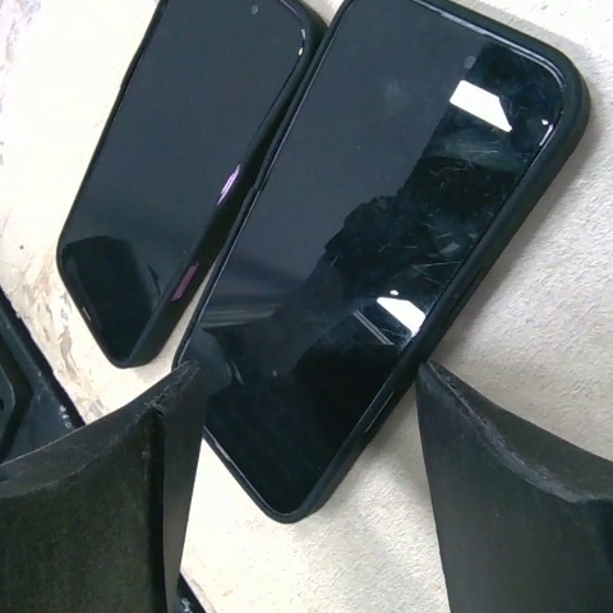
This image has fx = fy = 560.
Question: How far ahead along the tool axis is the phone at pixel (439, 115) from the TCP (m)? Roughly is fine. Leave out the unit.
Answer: 0.04

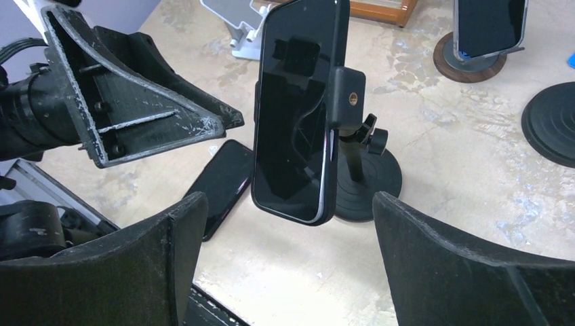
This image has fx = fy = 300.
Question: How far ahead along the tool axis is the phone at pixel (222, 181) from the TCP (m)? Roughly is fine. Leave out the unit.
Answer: 0.18

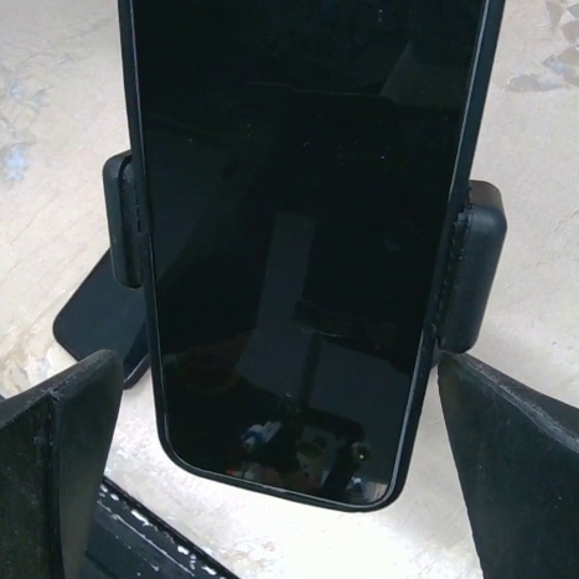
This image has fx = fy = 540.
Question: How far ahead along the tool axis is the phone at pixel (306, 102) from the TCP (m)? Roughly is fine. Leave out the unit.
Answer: 0.02

